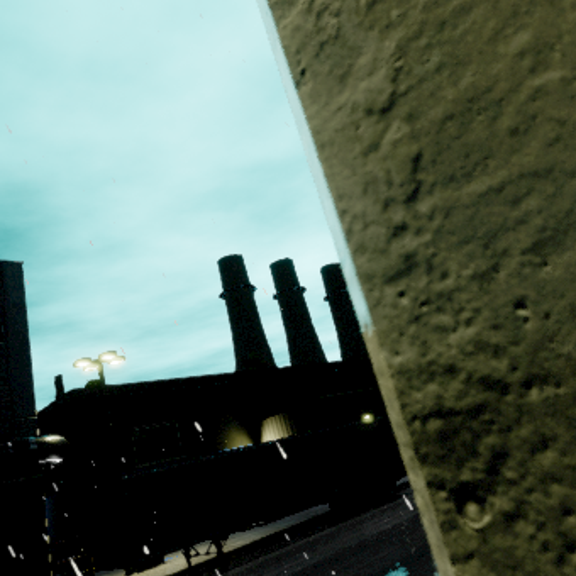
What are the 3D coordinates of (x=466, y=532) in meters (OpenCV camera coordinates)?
(0.12, 0.17, 0.39)

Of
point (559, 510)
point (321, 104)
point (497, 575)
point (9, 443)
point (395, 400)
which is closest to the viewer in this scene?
point (559, 510)

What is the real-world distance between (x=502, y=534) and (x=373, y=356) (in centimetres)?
17

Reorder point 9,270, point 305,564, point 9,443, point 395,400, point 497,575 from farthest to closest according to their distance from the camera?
point 9,270
point 9,443
point 305,564
point 395,400
point 497,575

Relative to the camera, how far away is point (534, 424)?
0.35m

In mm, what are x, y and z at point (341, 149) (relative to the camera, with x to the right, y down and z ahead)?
(47, -124, 473)

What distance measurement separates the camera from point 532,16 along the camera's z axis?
1.17ft

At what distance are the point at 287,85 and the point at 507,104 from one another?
268mm

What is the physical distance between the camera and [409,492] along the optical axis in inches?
1157

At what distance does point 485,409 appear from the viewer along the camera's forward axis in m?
0.38

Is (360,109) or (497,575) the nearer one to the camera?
(497,575)

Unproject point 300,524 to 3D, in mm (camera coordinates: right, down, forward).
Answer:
(601, 10975, 26184)

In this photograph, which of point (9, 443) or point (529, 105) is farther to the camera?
point (9, 443)

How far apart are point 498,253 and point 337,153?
174mm

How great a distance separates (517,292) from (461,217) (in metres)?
0.07

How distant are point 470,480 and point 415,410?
0.06 m

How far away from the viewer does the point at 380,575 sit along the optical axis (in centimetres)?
1334

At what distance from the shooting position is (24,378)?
24.5m

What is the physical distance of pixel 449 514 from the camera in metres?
0.40

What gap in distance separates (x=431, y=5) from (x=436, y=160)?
0.40 ft

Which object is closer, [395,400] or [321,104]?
[395,400]

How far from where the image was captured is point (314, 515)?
92.3 feet

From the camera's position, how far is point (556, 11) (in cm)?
34
